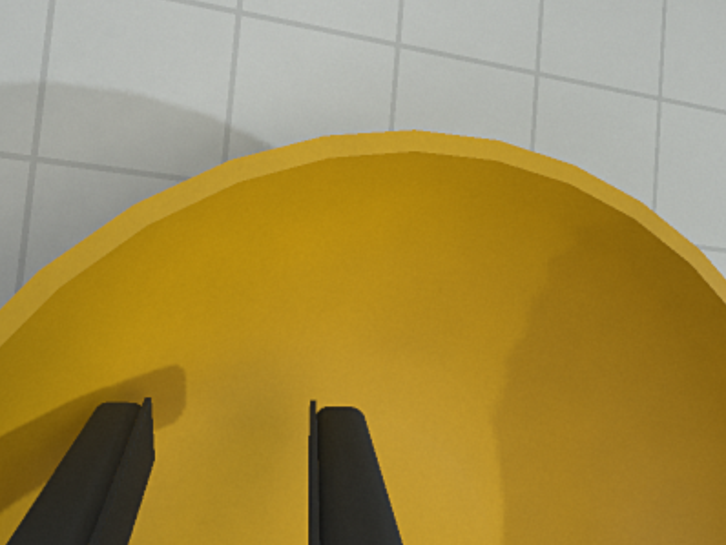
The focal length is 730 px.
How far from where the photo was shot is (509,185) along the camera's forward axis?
11.2 centimetres

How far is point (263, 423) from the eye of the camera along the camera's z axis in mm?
128

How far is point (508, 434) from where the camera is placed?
0.146 m

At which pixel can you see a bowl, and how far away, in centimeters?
(484, 385), 14.2 centimeters

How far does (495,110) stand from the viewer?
0.151 metres

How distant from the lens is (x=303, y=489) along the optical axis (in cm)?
13.1

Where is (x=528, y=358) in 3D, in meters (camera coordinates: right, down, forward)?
(0.031, 0.016, 0.140)

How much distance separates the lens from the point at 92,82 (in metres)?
0.122

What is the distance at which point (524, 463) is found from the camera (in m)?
0.147

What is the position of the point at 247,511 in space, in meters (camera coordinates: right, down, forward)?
(-0.020, 0.042, 0.127)

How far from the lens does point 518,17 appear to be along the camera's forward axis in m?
0.154
